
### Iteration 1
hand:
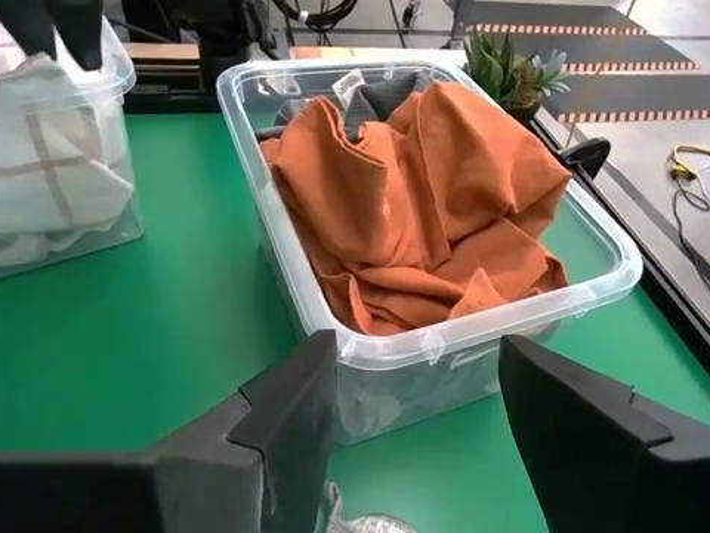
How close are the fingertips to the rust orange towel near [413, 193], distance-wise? Estimated at 20.4 centimeters.

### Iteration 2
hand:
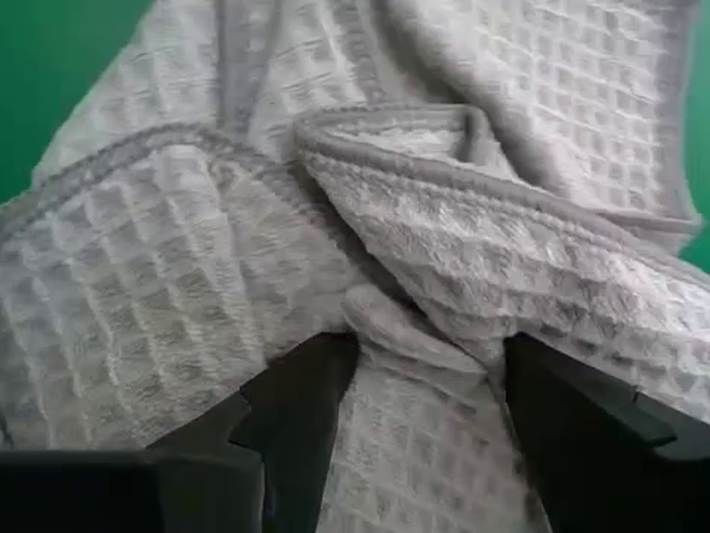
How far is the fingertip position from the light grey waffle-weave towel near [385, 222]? Approximately 3.4 centimeters.
